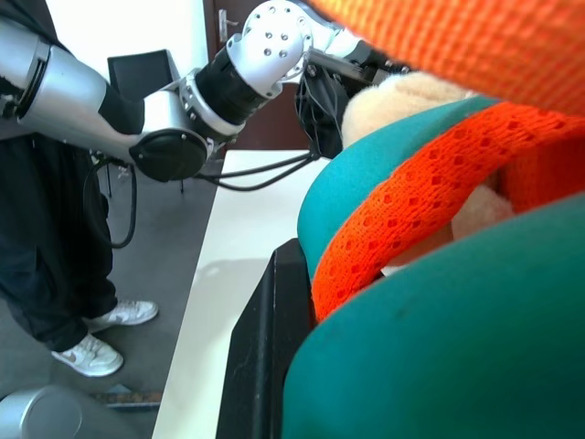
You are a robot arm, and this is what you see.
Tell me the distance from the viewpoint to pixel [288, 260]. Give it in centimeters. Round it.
8
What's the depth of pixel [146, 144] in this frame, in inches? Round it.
12
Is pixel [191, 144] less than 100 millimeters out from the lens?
No.
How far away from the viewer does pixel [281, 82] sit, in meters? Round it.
0.30
